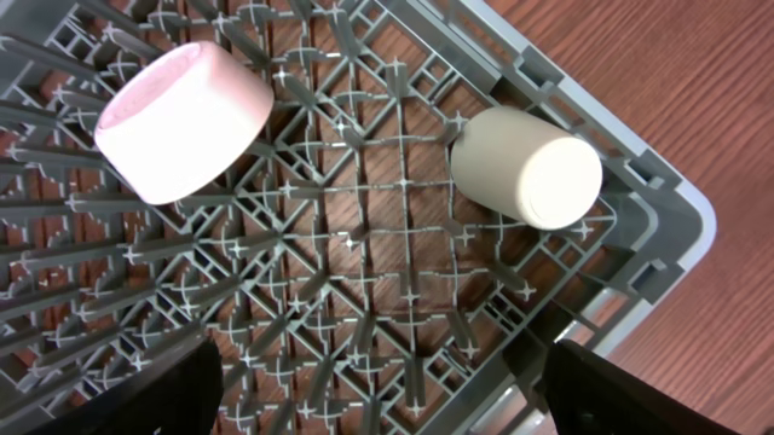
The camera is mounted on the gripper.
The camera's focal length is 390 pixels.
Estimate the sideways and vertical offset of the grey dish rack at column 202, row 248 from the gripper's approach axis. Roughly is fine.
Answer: It's 16 cm left and 10 cm down in the gripper's frame.
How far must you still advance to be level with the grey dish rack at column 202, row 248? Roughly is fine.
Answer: Something like 23 cm.
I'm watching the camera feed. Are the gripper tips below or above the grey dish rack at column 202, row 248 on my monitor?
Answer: The gripper tips appear below the grey dish rack at column 202, row 248 in the shot.
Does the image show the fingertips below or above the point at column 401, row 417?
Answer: In the image, the fingertips are above the point at column 401, row 417.
